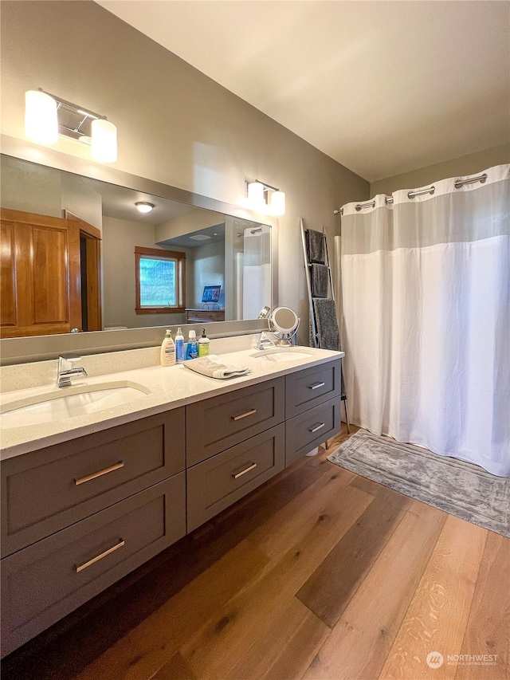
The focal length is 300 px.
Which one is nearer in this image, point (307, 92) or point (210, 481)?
point (210, 481)

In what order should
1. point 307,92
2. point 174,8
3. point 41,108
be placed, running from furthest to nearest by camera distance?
point 307,92 → point 174,8 → point 41,108

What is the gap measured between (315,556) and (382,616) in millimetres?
326

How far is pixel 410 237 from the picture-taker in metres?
2.31

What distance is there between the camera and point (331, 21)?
143 cm

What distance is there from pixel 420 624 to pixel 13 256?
199cm

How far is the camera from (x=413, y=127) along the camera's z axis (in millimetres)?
2219

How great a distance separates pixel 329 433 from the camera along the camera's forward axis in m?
1.86

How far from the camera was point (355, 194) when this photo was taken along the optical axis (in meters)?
2.98

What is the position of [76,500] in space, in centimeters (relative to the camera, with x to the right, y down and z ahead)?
(-50, 45, 84)

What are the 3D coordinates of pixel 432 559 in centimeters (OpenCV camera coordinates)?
(79, 98, 135)

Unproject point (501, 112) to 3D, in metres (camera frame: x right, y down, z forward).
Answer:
(1.68, -1.55, 2.06)

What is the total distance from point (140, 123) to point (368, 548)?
2.29 metres

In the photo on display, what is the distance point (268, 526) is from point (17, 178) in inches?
73.6

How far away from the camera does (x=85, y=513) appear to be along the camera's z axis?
859mm

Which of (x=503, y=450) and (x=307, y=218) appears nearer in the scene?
(x=503, y=450)

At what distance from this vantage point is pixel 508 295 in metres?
1.96

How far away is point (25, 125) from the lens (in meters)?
1.15

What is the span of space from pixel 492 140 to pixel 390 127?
34.9 inches

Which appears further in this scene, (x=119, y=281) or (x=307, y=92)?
(x=307, y=92)

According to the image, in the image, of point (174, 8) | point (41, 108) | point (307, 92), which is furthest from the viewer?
point (307, 92)

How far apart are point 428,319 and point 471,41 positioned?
61.2 inches

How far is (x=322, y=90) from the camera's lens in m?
1.85
